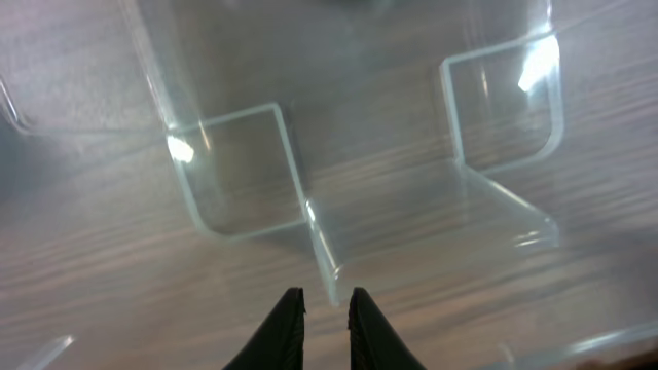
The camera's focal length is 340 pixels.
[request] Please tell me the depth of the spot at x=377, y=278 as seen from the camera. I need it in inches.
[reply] about 9.0 inches
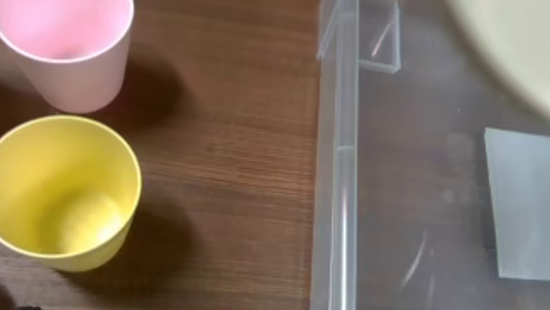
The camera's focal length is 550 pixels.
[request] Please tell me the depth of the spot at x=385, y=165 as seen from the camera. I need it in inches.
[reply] about 16.3 inches
